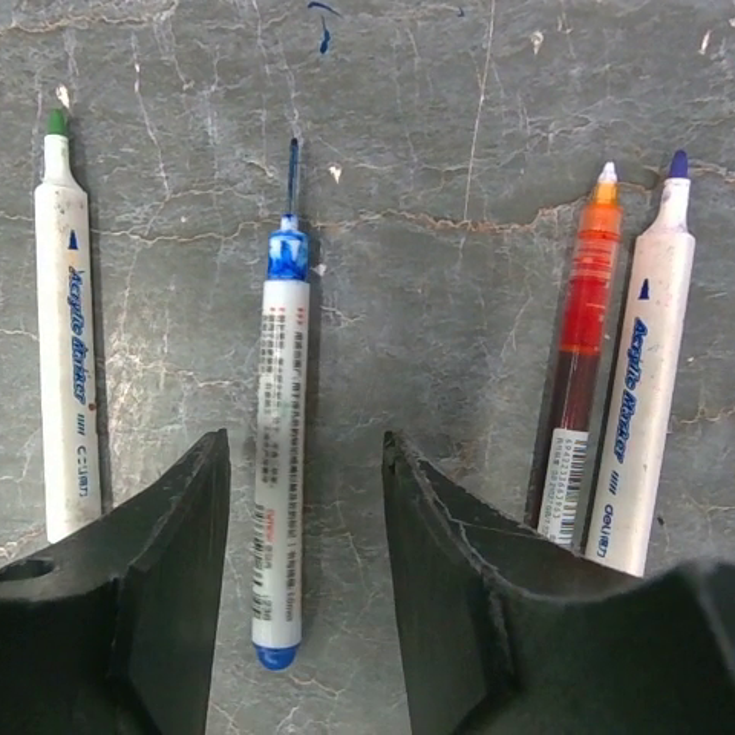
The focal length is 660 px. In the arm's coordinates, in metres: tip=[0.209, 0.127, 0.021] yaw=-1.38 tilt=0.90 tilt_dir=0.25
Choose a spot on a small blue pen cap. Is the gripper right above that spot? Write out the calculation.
Small blue pen cap: pixel (274, 657)
Where the gripper would land: (309, 441)
Error right in the picture: about -0.009 m
Error up in the picture: about -0.051 m
Picture right, in the arm's axes = (cos(yaw), sin(yaw)) = (cos(-1.38), sin(-1.38)) = (0.190, -0.982)
Picture up, in the arm's axes = (-sin(yaw), cos(yaw)) = (0.982, 0.190)
Move = error right * picture right + error up * picture up = -0.009 * (0.190, -0.982) + (-0.051) * (0.982, 0.190) = (-0.052, -0.001) m
New position = tip + move = (0.209, 0.127) + (-0.052, -0.001) = (0.157, 0.126) m
Length of the move = sqrt((-0.052)^2 + (-0.001)^2) = 0.052 m
Lined up (within 0.02 m)? 0.052 >= 0.02, so no
